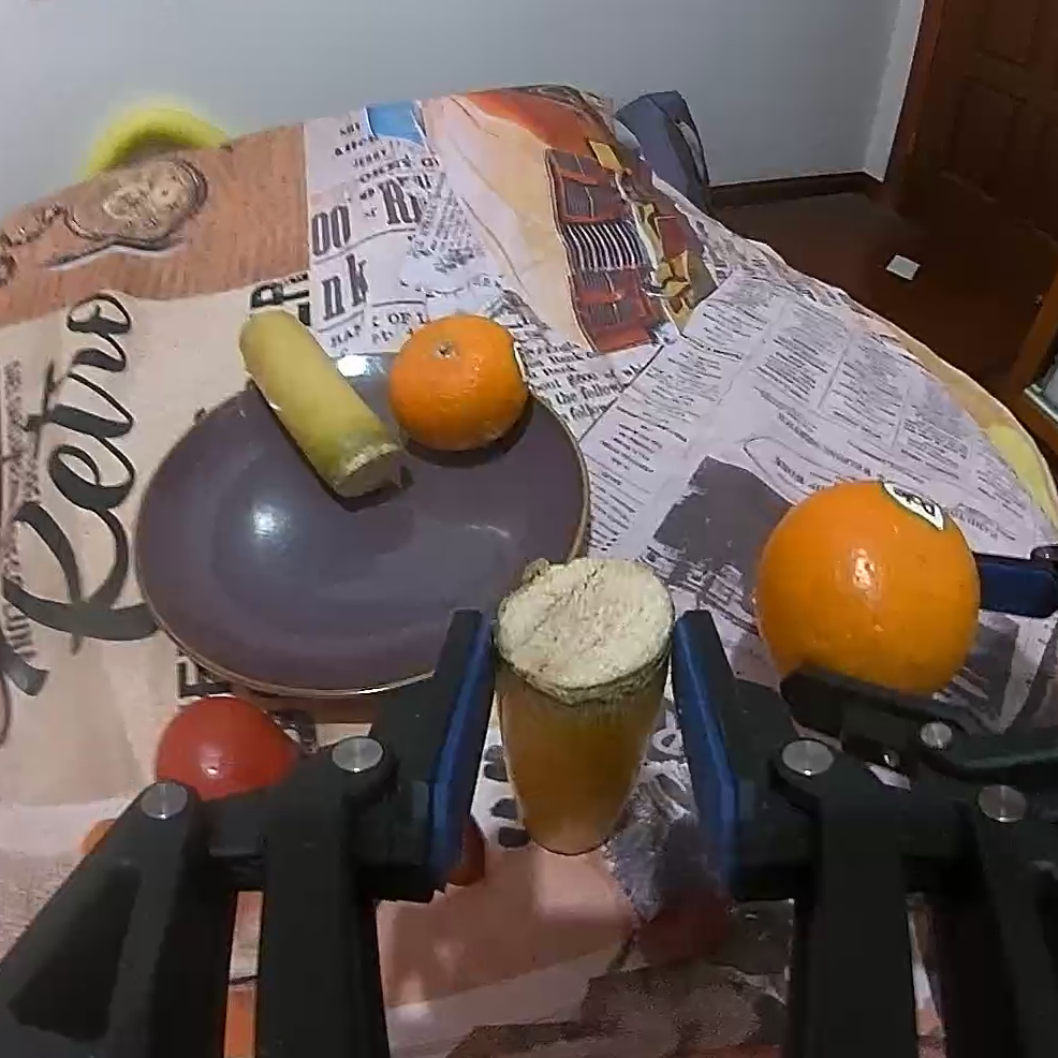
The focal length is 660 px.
(1) Going by the photo, to move the red tomato near (220, 748) to where the small orange near (458, 390) is, would you go right or left?
Solution: Right
(2) in this photo, which way does the small orange near (458, 390) have to slide to end up at the dark purple plate near (292, 588): right or left?
Solution: Left
(3) The direction from the small orange near (458, 390) to the dark purple plate near (292, 588) in the image: down or up?
Solution: Down
